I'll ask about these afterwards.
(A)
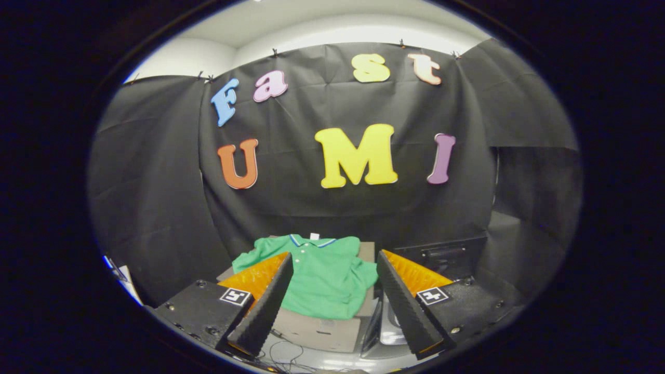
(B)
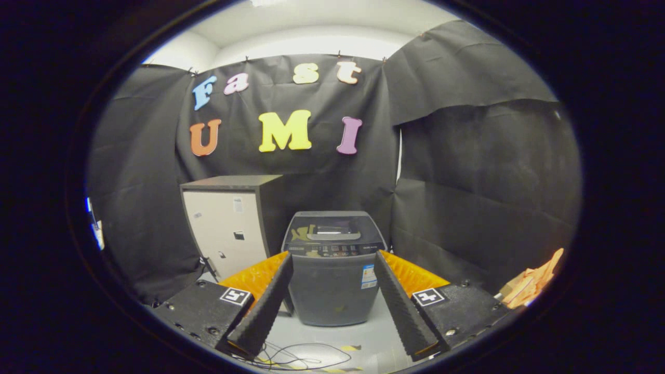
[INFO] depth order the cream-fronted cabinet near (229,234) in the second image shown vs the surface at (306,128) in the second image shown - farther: surface at (306,128) in the second image shown
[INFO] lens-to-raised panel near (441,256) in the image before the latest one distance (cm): 42
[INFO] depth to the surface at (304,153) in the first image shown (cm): 76
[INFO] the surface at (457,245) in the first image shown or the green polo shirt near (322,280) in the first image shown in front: green polo shirt near (322,280) in the first image shown
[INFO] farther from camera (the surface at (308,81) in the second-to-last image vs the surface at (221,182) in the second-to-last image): surface at (221,182) in the second-to-last image
